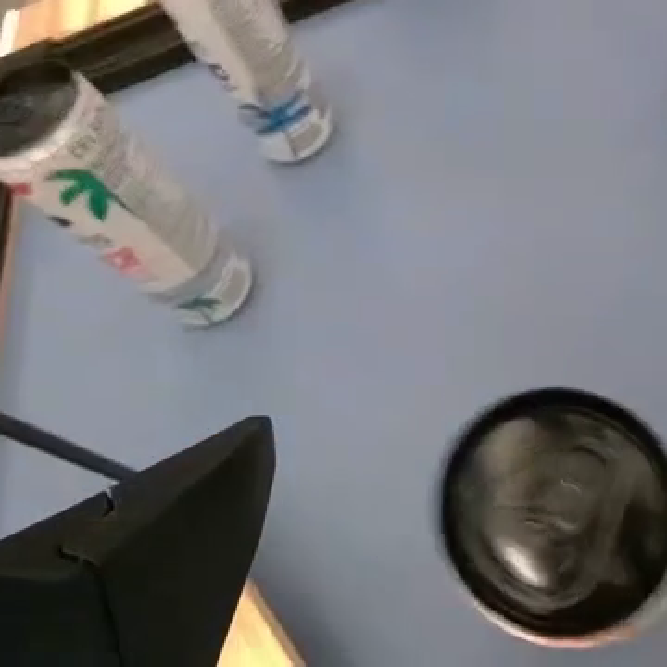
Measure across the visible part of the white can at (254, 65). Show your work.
Actual size ≈ 4.8 cm
Edges: (224, 86), (290, 42)
Size in the image = sqrt((290 - 224)^2 + (86 - 42)^2) = 79 px
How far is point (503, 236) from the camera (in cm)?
36.7
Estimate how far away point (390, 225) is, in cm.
39.0
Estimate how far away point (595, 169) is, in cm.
37.3
